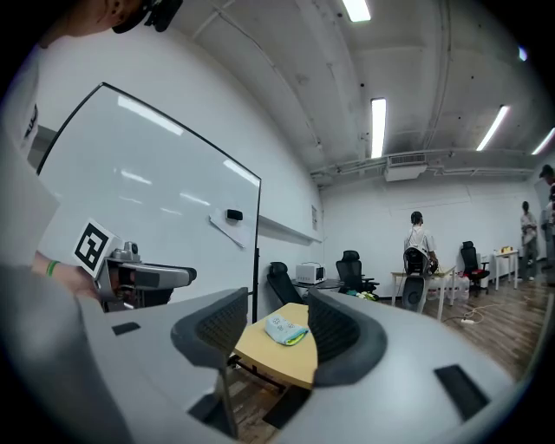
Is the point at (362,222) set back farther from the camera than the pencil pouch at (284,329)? Yes.
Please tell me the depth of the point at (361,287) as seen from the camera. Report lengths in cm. 192.1
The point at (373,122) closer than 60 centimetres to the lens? No.
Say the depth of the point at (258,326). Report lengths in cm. 56.5
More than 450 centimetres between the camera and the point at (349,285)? No.
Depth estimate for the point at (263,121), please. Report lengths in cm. 150.6
